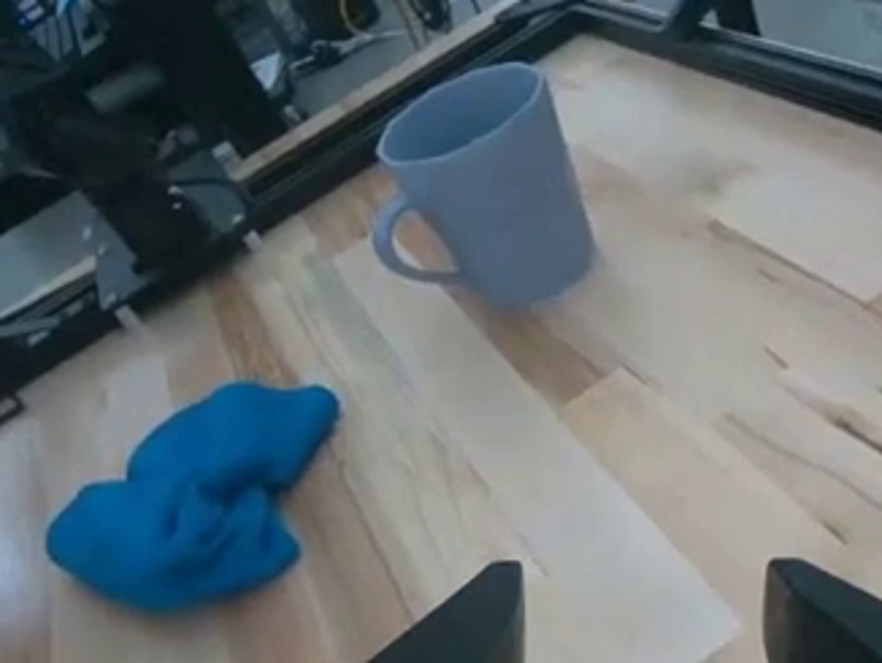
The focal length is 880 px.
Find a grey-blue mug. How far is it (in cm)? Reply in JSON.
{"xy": [523, 234], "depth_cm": 43.5}
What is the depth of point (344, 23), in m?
3.592
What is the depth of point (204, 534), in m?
0.374
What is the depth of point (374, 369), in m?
0.485
